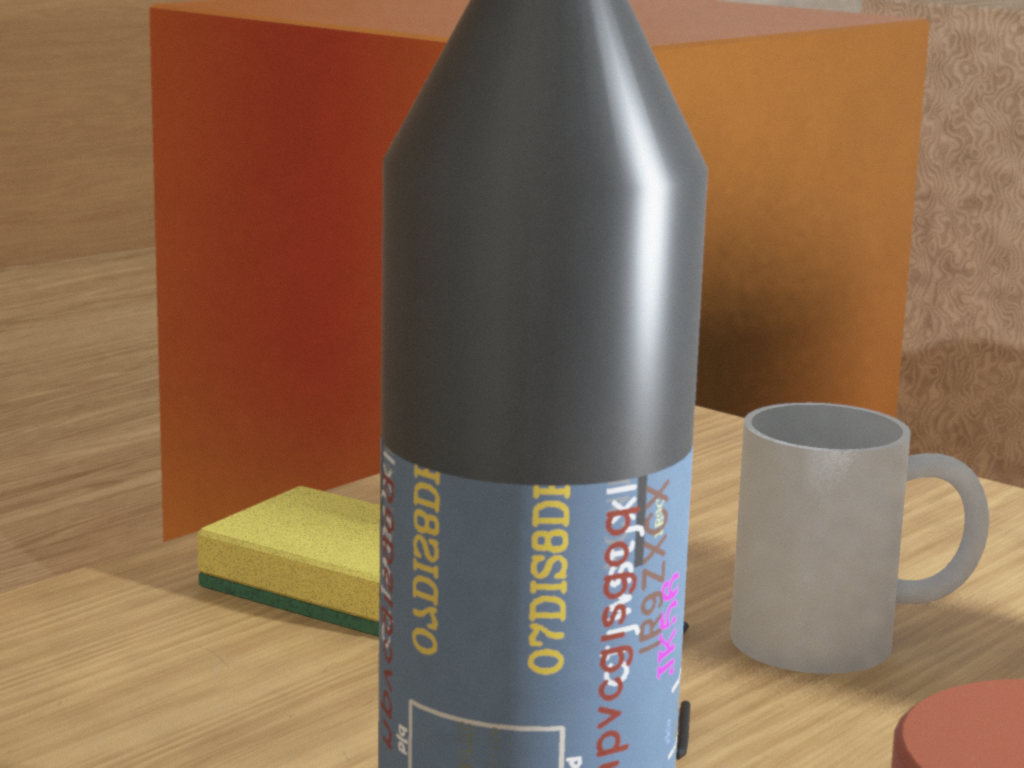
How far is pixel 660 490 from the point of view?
20.04 inches

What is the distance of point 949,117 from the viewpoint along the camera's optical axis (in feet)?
9.02

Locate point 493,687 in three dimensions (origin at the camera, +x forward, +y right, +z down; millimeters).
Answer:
(510, -5, 82)

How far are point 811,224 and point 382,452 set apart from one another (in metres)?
1.50

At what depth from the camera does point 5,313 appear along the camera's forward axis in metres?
3.77

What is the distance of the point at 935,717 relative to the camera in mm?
443

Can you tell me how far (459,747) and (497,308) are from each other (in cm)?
12.5

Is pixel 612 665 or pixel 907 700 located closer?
pixel 612 665

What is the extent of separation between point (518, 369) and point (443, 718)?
0.10 metres

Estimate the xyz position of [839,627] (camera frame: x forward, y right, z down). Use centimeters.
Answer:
(75.1, 13.0, 9.7)

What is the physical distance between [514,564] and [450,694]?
44mm

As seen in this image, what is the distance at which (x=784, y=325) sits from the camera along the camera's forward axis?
197.7cm

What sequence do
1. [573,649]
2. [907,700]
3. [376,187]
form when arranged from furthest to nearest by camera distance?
[376,187]
[907,700]
[573,649]

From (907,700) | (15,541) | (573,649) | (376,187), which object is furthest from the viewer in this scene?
(15,541)

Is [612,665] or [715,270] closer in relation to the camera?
[612,665]

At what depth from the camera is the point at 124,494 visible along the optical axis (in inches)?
108.66

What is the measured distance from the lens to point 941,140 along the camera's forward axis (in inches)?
108.87

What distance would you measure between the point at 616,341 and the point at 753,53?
1397 millimetres

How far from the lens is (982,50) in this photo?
2696 mm

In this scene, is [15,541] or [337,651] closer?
[337,651]

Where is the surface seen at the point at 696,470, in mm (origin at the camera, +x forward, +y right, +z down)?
(1000, 97, 46)

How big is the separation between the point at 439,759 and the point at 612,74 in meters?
0.19

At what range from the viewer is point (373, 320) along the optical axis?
1.87 m
